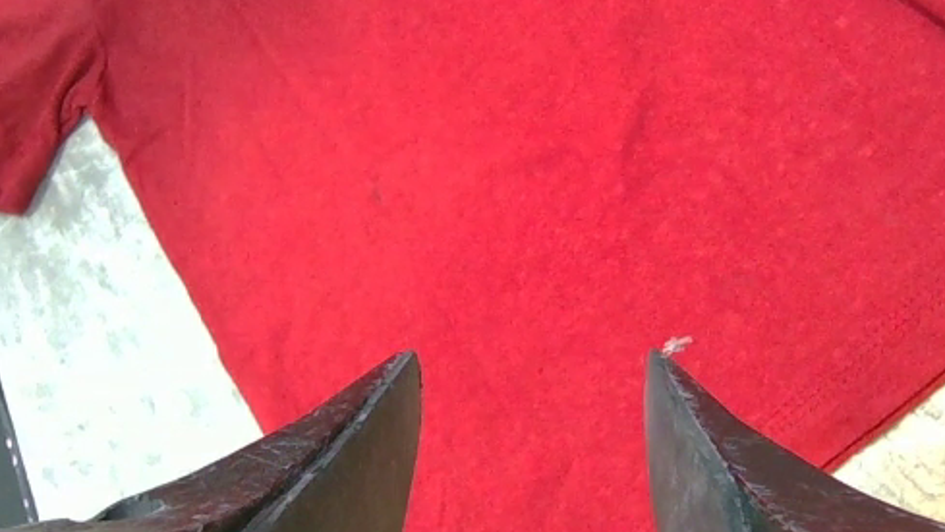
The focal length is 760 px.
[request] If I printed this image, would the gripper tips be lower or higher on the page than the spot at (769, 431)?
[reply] Higher
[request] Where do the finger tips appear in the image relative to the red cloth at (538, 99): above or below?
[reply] Below
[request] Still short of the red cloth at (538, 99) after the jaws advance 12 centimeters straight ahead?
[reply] Yes
